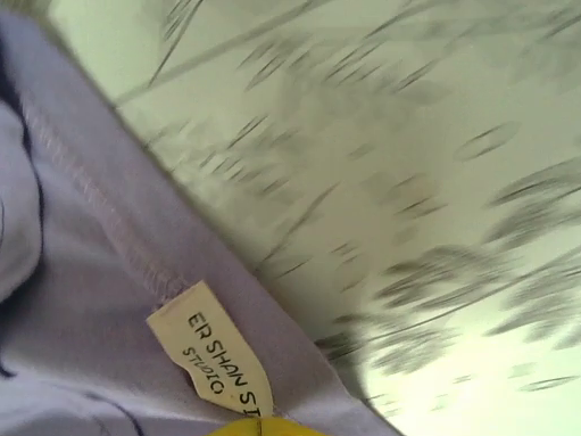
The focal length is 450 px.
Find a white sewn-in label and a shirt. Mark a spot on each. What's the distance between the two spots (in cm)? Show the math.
White sewn-in label: at (214, 358), depth ≈ 11.5 cm
Shirt: at (14, 282), depth ≈ 12.7 cm
Offset across the image ≈ 6.2 cm
Depth offset = 12.7 - 11.5 = 1.2 cm
Distance = sqrt(offset across the image^2 + depth offset^2) = sqrt(6.2^2 + 1.2^2) = 6.3 cm
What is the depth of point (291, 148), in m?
0.10
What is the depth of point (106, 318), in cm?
12.6
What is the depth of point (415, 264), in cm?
10.0
